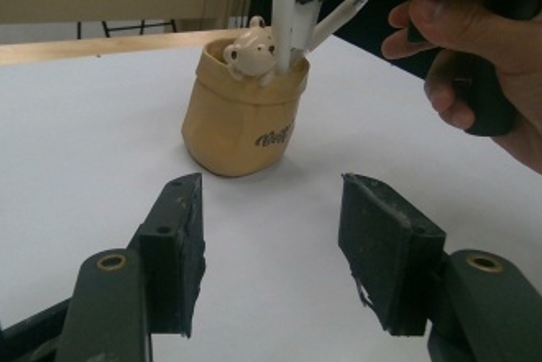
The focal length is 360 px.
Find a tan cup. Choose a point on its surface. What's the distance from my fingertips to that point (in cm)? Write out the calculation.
Where the fingertips would meet: at (268, 203), depth ≈ 11.2 cm
Tan cup: at (237, 127), depth ≈ 23.5 cm
Forward = object depth - fingertip depth = 23.5 - 11.2 = 12.3 cm
Right of the fingertips ≈ -0.9 cm
Down from the fingertips ≈ -4.8 cm
Straight-line distance = √(forward² + right² + down²) = √(12.3² + (-0.9)² + (-4.8)²) = 13.2 cm
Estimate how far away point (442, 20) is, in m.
0.172
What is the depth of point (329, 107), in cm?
38.8
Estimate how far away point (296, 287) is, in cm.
20.2
